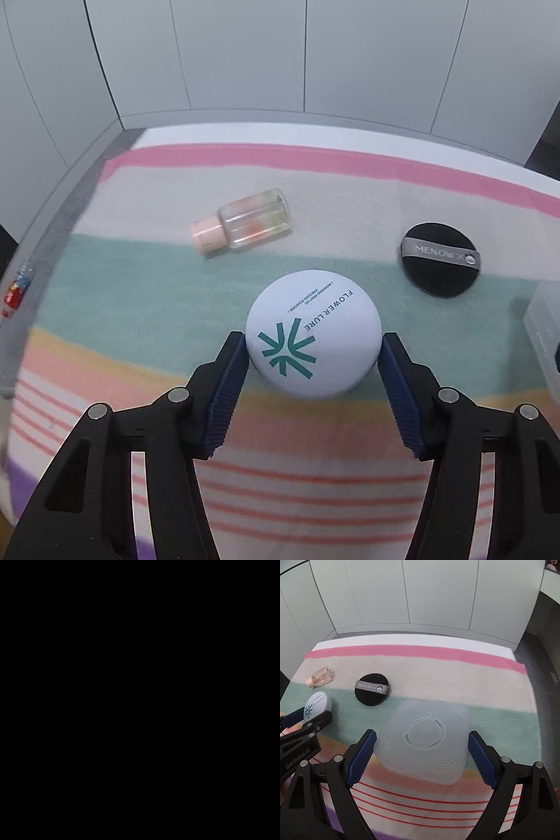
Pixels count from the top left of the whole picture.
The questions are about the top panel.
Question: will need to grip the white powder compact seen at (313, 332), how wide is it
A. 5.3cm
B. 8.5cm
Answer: A

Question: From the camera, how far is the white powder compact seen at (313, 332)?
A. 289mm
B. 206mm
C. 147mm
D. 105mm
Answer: D

